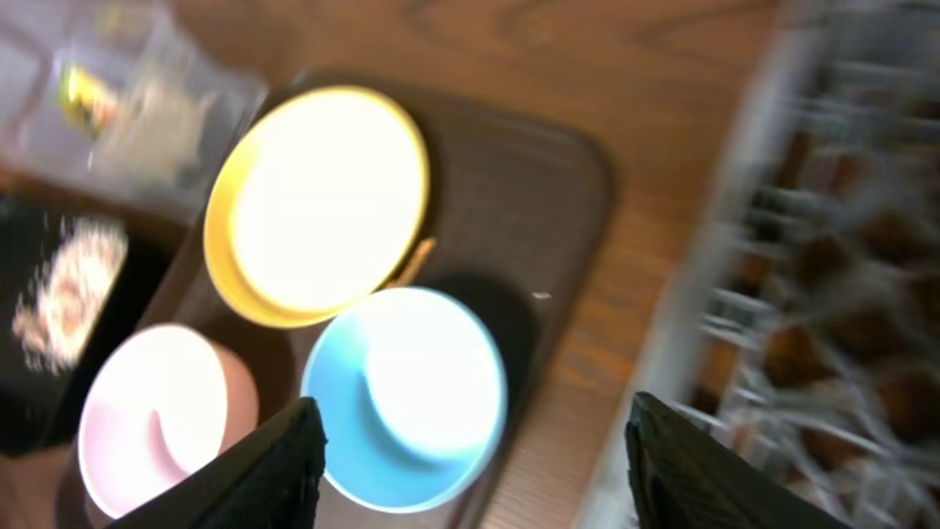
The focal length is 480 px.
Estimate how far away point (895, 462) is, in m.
0.227
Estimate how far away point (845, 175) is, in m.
0.268
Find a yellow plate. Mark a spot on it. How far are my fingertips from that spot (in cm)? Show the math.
Where the fingertips would meet: at (464, 437), depth: about 9.5 cm
Yellow plate: at (317, 200), depth: about 37.4 cm
Forward = object depth - fingertip depth = 37.4 - 9.5 = 27.9 cm
Right of the fingertips: about -11.6 cm
Down from the fingertips: about -8.3 cm
Straight-line distance = sqrt(forward^2 + right^2 + down^2) = sqrt(27.9^2 + (-11.6)^2 + (-8.3)^2) = 31.3 cm
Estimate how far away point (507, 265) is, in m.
0.319
